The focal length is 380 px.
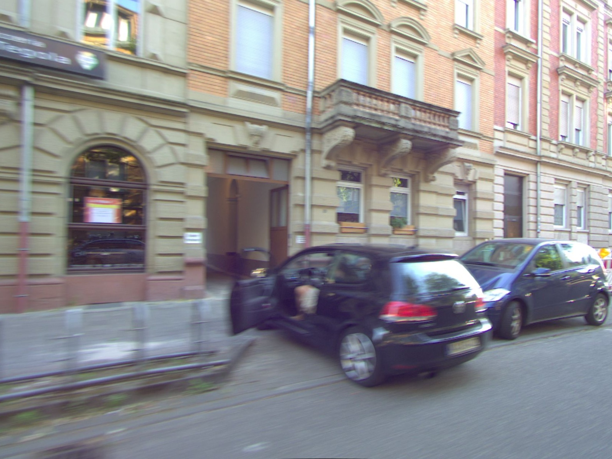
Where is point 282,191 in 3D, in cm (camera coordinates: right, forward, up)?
(-65, 1070, 104)

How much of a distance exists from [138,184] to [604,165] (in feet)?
69.0

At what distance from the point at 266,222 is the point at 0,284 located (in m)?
6.32

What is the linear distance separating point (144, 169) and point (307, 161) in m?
3.94

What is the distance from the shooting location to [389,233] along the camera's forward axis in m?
11.4

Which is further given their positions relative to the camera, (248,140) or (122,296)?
(248,140)

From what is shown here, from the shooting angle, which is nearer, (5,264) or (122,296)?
(5,264)

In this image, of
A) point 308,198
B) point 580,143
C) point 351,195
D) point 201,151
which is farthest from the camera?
point 580,143

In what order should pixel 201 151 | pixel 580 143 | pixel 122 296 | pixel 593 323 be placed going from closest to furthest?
pixel 593 323 → pixel 122 296 → pixel 201 151 → pixel 580 143

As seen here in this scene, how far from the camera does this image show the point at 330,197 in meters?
10.1

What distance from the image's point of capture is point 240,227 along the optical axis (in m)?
13.9

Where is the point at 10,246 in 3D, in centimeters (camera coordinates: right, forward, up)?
(-538, 721, -29)

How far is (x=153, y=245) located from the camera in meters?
8.35

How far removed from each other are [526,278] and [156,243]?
7293 mm

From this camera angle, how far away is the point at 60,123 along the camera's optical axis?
7563mm

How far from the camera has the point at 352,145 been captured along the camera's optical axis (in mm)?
10534

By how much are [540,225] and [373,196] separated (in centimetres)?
879

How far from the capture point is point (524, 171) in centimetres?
1490

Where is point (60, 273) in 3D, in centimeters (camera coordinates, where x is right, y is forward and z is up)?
(-488, 781, -84)

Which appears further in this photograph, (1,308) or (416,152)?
(416,152)

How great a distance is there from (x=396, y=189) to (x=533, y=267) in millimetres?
6176

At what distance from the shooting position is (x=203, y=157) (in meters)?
8.83

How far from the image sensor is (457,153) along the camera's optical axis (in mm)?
12693
